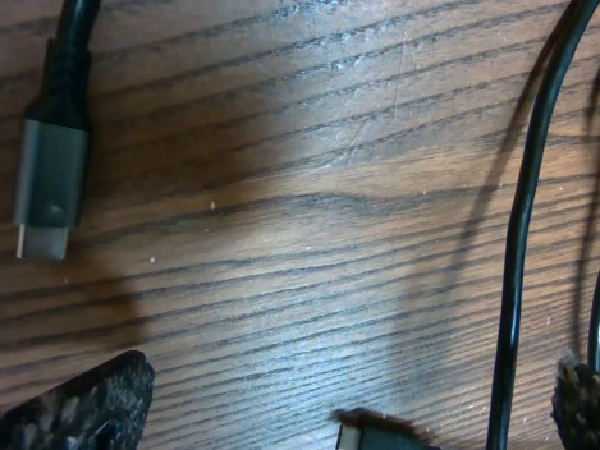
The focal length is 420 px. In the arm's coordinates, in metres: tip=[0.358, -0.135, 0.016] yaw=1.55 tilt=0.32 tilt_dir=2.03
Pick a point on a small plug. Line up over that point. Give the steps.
Small plug: pixel (56, 114)
Going straight down, the gripper lands at: (329, 322)
Error right in the picture: about -0.054 m
Error up in the picture: about 0.058 m
Picture right, in the arm's axes = (cos(yaw), sin(yaw)) = (cos(1.55), sin(1.55)) = (0.021, 1.000)
Picture up, in the arm's axes = (-sin(yaw), cos(yaw)) = (-1.000, 0.021)
Move = error right * picture right + error up * picture up = -0.054 * (0.021, 1.000) + 0.058 * (-1.000, 0.021) = (-0.059, -0.053) m
Goal = tip + move = (0.358, -0.135) + (-0.059, -0.053) = (0.299, -0.188) m
Distance to move = sqrt((-0.059)^2 + (-0.053)^2) = 0.079 m
Already lined up (within 0.02 m)? 0.079 >= 0.02, so no
